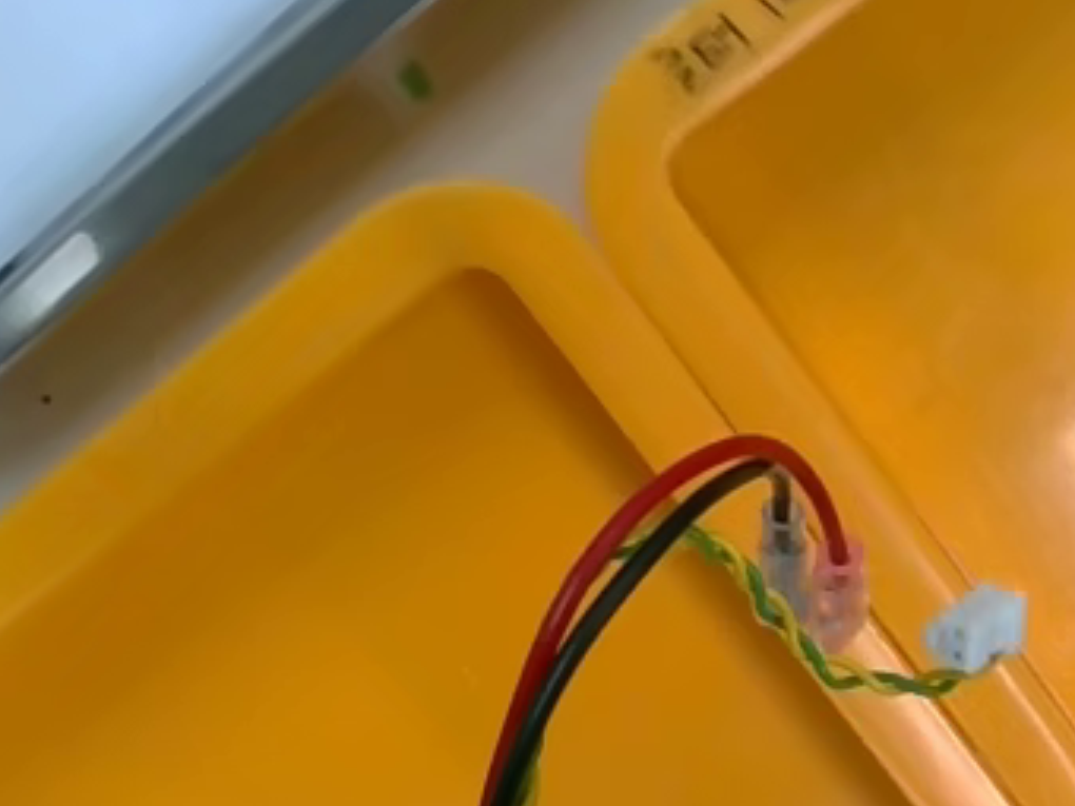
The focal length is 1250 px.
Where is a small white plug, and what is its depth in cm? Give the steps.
Location: (984, 624)
Edge pixels: (961, 602), (1000, 656)
Size in the image = sqrt((1000 - 961)^2 + (656 - 602)^2) = 67 px
Physical size: about 1.2 cm
Depth = focal length * physical size / size in the image = 1250 * 1.2 / 67 = 22.4 cm
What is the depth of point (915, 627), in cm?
22.0
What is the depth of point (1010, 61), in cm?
25.8
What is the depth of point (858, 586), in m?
0.212
